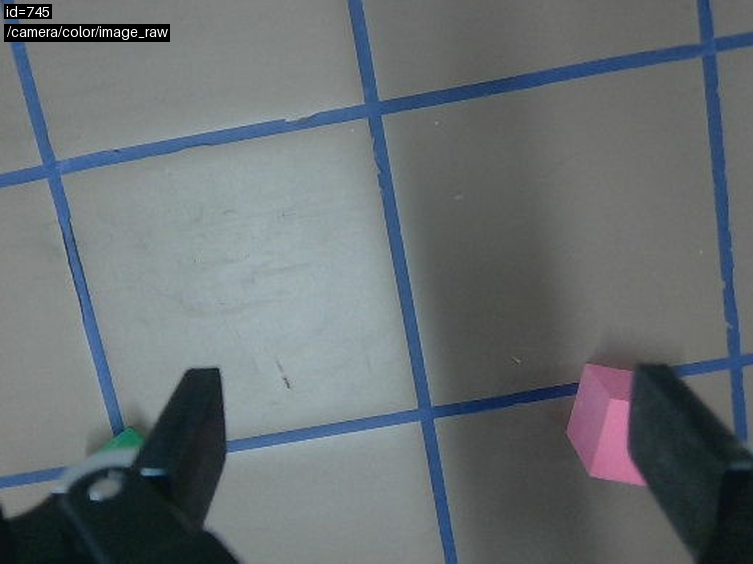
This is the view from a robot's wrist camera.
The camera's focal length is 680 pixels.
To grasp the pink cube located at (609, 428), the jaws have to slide right.
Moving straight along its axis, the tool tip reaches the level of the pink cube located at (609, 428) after 27 centimeters.
